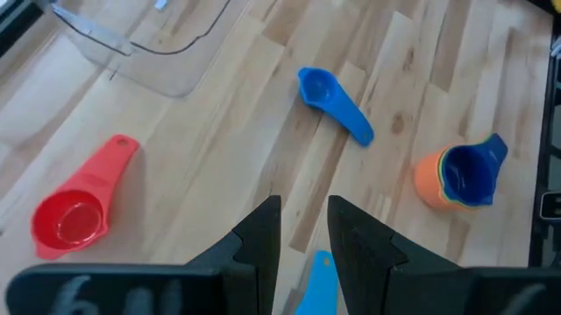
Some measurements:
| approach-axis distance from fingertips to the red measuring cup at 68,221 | 14.8 centimeters |
